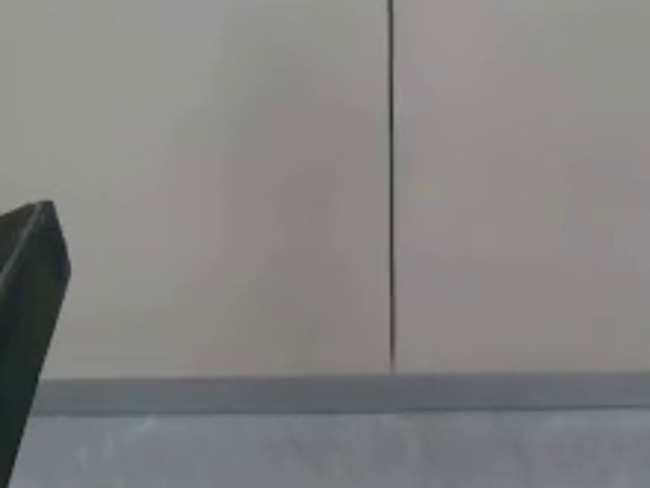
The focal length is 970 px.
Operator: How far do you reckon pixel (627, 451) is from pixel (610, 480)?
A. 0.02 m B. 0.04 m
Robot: B
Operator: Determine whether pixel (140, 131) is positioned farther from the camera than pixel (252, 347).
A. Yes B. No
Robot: B
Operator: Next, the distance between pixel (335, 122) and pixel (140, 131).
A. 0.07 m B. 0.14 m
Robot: B
